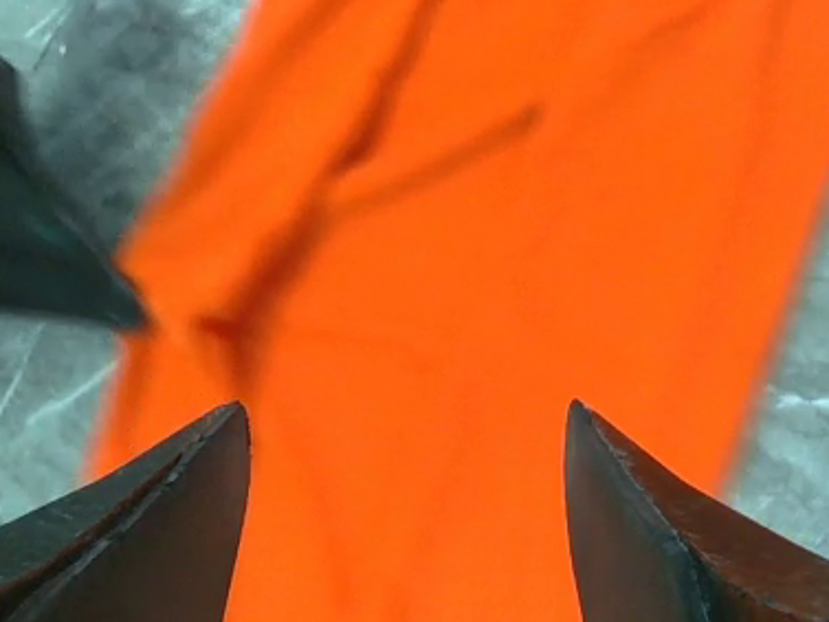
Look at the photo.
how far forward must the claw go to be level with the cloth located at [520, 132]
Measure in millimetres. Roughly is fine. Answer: Approximately 183 mm.
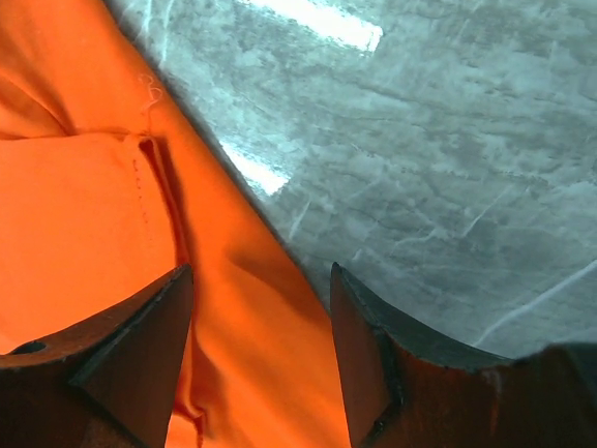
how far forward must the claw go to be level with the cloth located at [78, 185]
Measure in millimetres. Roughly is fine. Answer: Approximately 45 mm.
